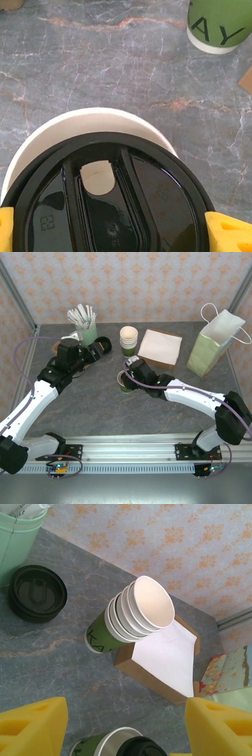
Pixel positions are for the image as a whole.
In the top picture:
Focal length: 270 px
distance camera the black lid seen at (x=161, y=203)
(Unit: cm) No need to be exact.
That's 10 cm.
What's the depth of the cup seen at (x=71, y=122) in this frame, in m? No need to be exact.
Its depth is about 0.14 m.
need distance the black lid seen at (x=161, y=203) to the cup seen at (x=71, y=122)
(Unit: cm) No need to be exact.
Around 7 cm.
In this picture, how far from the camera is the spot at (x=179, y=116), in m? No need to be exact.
About 0.26 m from the camera.
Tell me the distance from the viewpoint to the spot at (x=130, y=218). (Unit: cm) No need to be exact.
Maybe 10 cm.
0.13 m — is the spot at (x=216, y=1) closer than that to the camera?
nope
